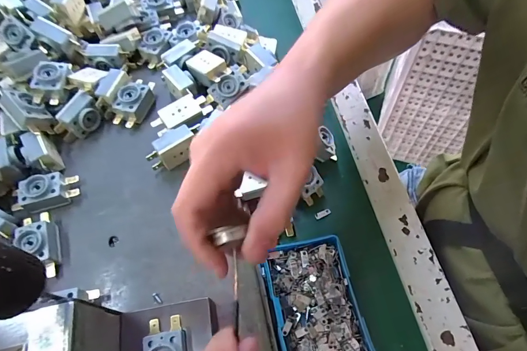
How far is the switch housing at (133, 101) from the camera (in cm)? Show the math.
Edge pixels: (130, 82), (130, 128)
Real span ≈ 4.9 cm
Span in pixels = 128 − 82 = 46 px
Focal length ≈ 330 px
Distance = focal length × real span ÷ span in pixels = 330 × 4.9 ÷ 46 = 35.2 cm
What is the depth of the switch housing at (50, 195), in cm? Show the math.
Edge pixels: (16, 196), (80, 189)
Real span ≈ 6.0 cm
Span in pixels = √((80 − 16)² + (196 − 189)²) = 64 px
Distance = focal length × real span ÷ span in pixels = 330 × 6.0 ÷ 64 = 30.9 cm
